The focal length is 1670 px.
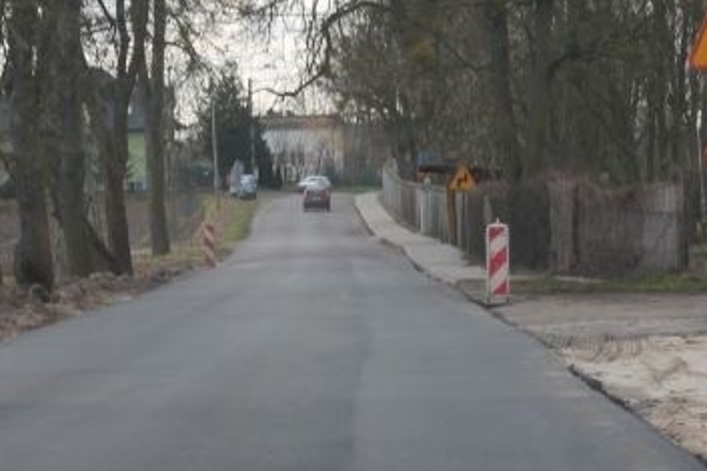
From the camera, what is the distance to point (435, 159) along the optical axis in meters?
75.3

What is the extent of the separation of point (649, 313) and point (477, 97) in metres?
30.2

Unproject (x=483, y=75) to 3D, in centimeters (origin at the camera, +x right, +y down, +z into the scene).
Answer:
(359, -442, 4577)

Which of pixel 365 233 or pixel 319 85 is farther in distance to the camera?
pixel 365 233

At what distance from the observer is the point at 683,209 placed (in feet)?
105

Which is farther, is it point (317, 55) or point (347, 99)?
point (347, 99)

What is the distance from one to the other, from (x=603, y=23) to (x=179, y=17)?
9749mm

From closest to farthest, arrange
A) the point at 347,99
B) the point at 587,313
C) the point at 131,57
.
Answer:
1. the point at 587,313
2. the point at 131,57
3. the point at 347,99

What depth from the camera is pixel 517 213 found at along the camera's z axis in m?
38.4

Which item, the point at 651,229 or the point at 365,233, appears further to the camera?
the point at 365,233

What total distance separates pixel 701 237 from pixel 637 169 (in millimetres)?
13220

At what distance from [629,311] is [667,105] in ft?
86.3

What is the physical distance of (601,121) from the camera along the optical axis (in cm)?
4846

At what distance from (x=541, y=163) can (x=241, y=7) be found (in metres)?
9.23

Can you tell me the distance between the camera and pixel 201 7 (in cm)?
3638

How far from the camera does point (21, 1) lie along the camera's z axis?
85.6 ft

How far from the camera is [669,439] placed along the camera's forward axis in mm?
10778

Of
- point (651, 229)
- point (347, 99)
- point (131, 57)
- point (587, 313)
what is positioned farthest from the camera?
point (347, 99)

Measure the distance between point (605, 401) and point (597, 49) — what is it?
2465 centimetres

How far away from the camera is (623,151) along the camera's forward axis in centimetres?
4862

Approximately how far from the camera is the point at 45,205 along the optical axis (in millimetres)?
32404

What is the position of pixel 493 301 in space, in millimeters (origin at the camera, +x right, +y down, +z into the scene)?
(2340, 1101, 27765)

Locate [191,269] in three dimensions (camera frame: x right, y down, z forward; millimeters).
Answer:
(-4564, 953, 47204)
